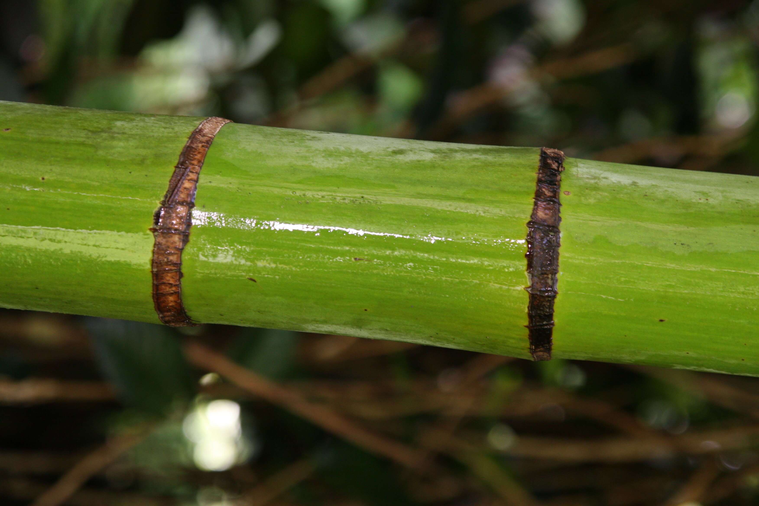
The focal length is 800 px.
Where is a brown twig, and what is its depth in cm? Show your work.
Location: (303, 405)
Opposite edges: (184, 348), (421, 464)
Span in pixels = √((421 - 184)² + (464 - 348)²) = 264 px
Real span ≈ 10.2 cm
Depth = focal length × real span / span in pixels = 800 × 10.2 / 264 = 30.9 cm
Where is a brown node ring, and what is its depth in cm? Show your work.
Location: (543, 253)
Opposite edges: (537, 359), (549, 148)
Span in pixels = √((549 - 537)² + (359 - 148)²) = 211 px
Real span ≈ 3.9 cm
Depth = focal length × real span / span in pixels = 800 × 3.9 / 211 = 14.8 cm
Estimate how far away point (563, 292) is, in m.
0.148
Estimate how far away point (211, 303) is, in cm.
15.2
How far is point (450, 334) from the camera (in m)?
0.153
